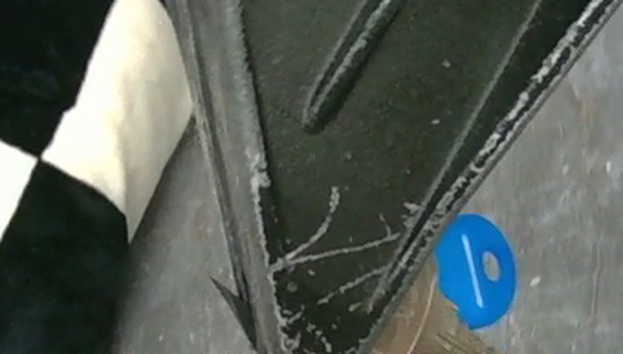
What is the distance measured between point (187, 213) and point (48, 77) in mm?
148

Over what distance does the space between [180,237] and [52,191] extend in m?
0.120

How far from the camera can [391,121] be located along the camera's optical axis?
0.102m

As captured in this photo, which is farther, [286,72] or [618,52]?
[618,52]

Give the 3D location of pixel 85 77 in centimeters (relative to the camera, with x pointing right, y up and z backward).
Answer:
(-14.5, 6.2, -51.9)

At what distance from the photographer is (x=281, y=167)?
0.324ft

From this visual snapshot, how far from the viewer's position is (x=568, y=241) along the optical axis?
1.431 ft

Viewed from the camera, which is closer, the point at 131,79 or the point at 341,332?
the point at 341,332

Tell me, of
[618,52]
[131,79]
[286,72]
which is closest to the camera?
[286,72]

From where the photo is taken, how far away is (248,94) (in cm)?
9.6

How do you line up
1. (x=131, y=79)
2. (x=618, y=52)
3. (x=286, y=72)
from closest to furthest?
(x=286, y=72) < (x=618, y=52) < (x=131, y=79)

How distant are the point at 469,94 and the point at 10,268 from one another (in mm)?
434

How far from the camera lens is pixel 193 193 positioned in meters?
0.610

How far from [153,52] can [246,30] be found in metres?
0.482

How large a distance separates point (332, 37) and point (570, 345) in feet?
1.144

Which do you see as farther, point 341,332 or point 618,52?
point 618,52

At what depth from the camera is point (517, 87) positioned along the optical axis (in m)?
0.103

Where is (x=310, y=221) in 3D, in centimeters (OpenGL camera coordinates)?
(0.0, -0.6, -10.1)

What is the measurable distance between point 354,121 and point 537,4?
2.9cm

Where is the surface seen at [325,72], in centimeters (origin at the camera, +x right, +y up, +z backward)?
(0.2, 1.2, -9.9)

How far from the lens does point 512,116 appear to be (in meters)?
0.103

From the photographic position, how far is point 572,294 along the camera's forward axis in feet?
1.371

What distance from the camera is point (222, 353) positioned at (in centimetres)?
51.3
